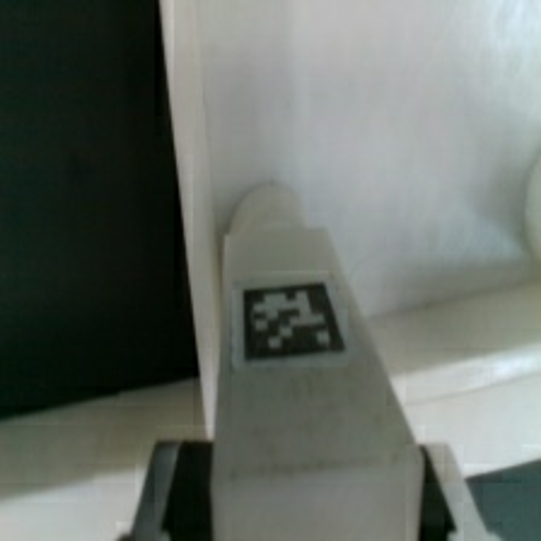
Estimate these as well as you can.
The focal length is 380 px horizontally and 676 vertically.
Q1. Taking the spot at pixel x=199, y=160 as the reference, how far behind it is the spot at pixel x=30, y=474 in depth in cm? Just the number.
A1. 2.0

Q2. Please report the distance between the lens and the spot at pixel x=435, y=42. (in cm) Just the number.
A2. 13.3

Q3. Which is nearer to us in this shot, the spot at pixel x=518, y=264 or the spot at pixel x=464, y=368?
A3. spot at pixel x=464, y=368

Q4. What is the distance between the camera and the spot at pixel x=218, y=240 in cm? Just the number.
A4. 14.0

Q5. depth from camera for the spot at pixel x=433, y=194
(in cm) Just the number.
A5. 14.4

